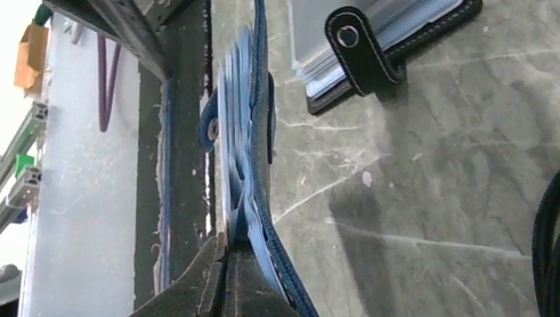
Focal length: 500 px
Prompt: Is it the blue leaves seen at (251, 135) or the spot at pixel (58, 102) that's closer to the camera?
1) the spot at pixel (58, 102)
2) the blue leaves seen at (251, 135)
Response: 2

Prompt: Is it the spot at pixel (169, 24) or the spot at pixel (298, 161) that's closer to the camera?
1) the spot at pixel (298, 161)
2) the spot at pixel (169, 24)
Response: 1

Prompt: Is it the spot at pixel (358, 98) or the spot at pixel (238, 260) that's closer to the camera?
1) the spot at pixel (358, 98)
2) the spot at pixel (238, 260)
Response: 2

